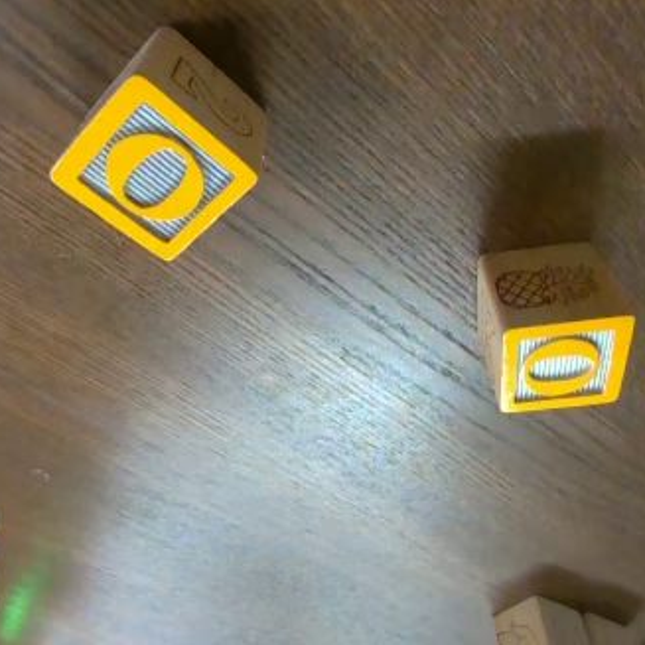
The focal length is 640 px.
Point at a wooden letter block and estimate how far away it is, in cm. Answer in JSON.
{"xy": [553, 312], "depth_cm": 14.9}
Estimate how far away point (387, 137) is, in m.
0.151
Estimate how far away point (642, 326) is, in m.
0.187
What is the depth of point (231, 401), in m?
0.210
